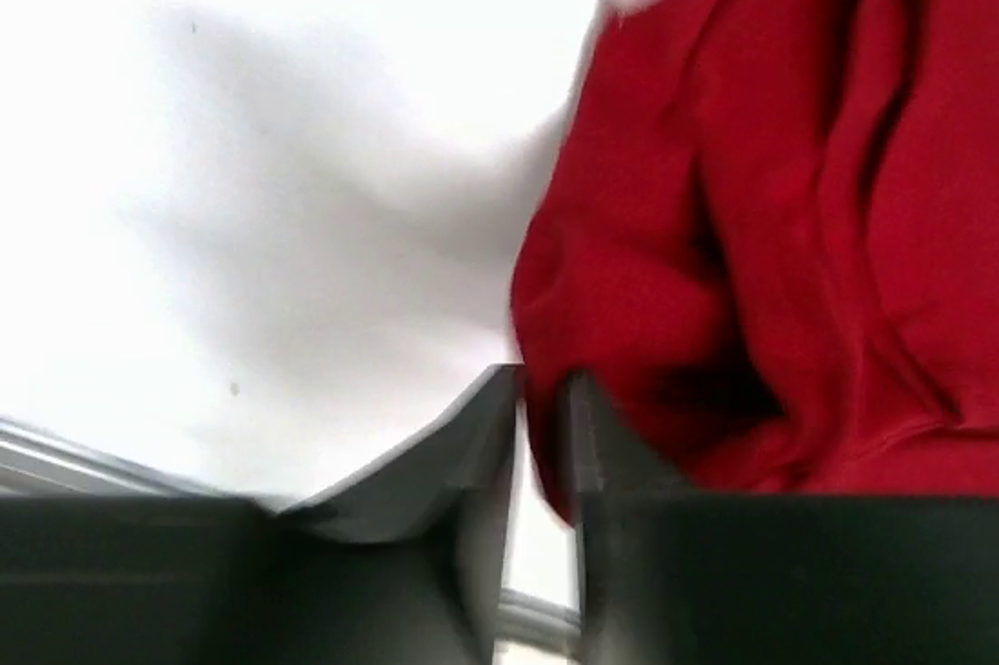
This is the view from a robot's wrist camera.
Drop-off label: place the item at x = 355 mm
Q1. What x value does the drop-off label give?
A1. The label gives an x value of 355 mm.

Q2. Can you confirm the jaws are lined up with the red cloth at <872, 188> to within 4cm?
A2. No.

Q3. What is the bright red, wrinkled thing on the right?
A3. It is a piece of cloth.

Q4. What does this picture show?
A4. A dark gripper is at the edge of a crumpled red cloth on a white surface.

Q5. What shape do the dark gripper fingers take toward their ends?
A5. They taper to narrow tips.

